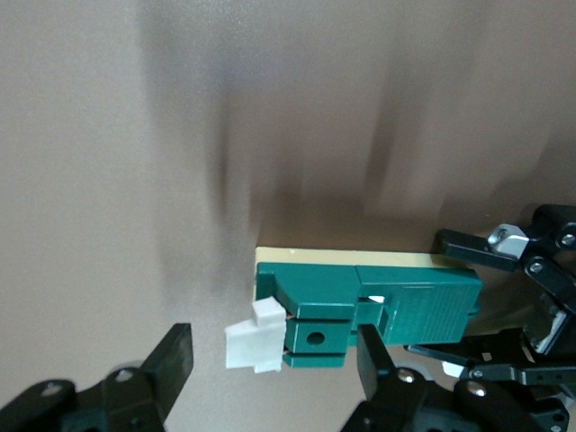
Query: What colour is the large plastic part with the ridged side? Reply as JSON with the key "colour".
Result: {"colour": "teal green"}
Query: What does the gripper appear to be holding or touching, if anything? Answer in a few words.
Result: Possibly the ridged plastic part
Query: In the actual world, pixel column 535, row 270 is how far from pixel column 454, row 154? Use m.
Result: Roughly 0.070 meters.
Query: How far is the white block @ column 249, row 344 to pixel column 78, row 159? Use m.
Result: Around 0.120 meters.
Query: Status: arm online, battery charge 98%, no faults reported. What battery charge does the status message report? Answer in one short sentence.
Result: The battery charge is 98%.
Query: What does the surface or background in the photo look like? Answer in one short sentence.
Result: It is a plain, smooth, greyish-beige surface with blurry shadows or reflections.
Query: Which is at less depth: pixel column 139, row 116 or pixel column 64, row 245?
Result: Going with pixel column 139, row 116.
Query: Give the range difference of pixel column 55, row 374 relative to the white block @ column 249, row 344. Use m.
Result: 0.067 meters farther.
